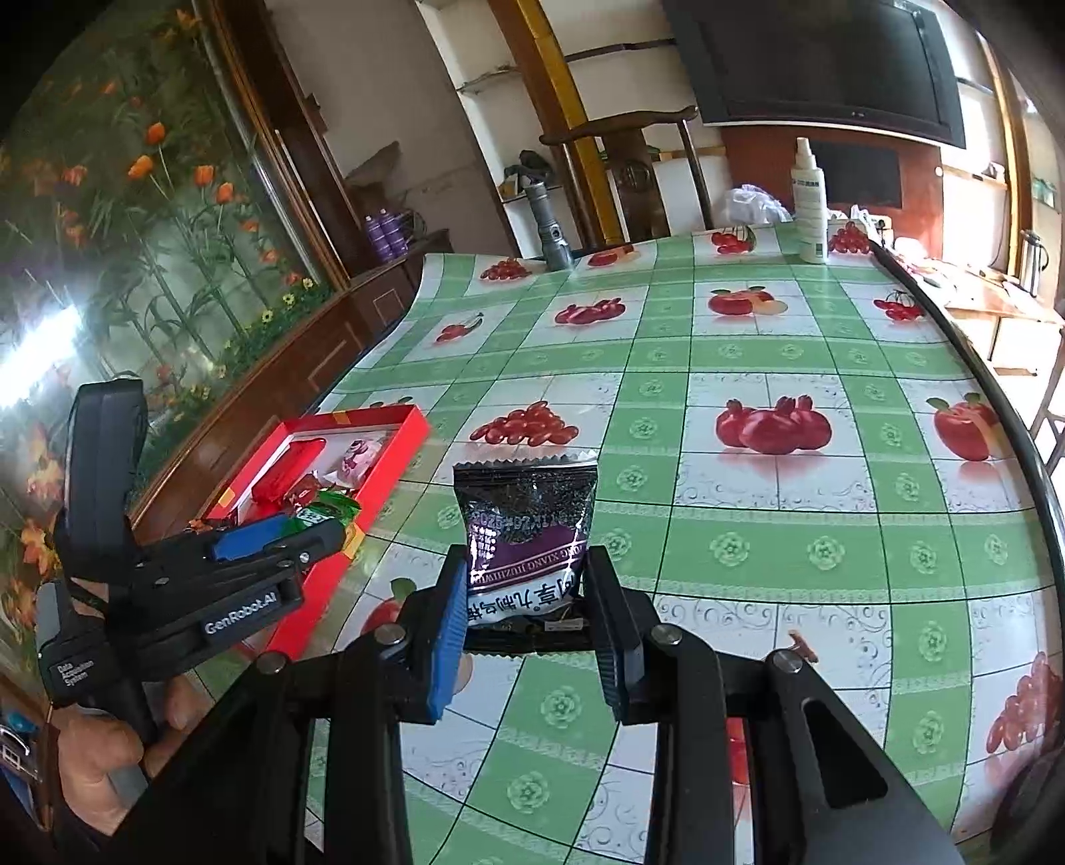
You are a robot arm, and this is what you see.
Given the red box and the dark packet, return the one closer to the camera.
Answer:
Pretty sure it's the dark packet.
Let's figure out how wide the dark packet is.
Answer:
I'd estimate 0.035 metres.
